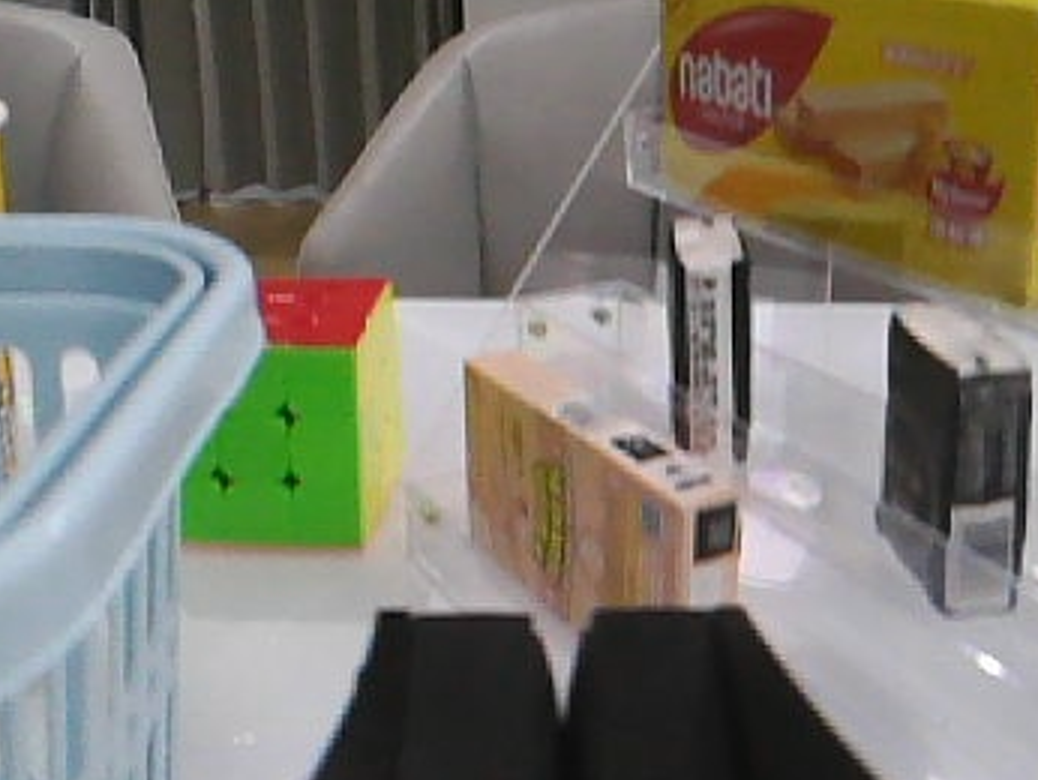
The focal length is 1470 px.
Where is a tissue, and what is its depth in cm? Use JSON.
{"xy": [958, 457], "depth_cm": 41.3}
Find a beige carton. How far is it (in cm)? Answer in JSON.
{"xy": [592, 481], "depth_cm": 51.2}
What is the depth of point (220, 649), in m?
0.554
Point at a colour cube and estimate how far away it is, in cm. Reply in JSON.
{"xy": [298, 412], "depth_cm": 60.0}
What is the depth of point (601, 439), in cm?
51.1
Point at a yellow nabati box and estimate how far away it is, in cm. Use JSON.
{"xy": [898, 121], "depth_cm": 47.9}
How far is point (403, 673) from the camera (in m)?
0.101
